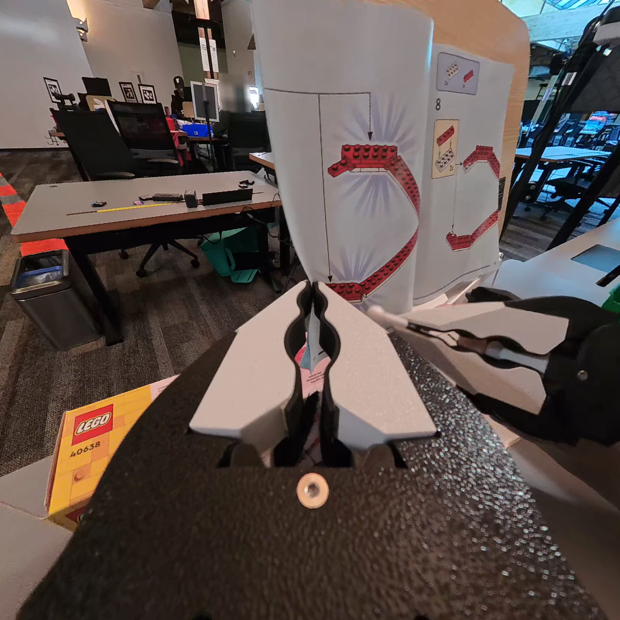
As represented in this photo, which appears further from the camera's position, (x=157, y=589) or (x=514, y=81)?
(x=514, y=81)

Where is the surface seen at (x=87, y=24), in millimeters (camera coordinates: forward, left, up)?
(4883, 4173, 5361)

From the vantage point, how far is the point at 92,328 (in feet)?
4.67

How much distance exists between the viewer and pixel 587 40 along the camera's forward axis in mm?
383

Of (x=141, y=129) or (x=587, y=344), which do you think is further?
(x=141, y=129)

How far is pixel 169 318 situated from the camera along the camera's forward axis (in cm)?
162.4

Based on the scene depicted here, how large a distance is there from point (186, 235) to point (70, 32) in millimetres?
7229

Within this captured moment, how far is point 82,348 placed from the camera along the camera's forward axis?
55.44 inches

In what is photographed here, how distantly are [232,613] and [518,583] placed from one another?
0.04 m

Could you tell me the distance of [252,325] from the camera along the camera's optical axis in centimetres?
9.9

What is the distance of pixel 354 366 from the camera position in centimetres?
8.2

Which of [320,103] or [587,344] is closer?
[320,103]

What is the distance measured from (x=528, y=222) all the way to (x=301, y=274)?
3263mm

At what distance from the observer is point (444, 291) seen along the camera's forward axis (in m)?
0.23

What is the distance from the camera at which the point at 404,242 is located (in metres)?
0.17

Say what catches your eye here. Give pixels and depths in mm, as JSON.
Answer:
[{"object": "wooden board", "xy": [486, 40], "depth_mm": 197}, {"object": "yellow-topped Lego box", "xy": [84, 442], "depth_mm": 152}, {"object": "grey desk", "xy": [141, 208], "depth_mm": 1209}, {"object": "open instruction booklet", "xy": [368, 167], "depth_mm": 138}, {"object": "white tabletop", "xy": [570, 275], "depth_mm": 723}, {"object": "bin", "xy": [46, 295], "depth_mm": 1225}]

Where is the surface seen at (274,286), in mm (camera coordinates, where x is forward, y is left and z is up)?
(1941, 264, 172)

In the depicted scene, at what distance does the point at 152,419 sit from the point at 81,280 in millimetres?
1839
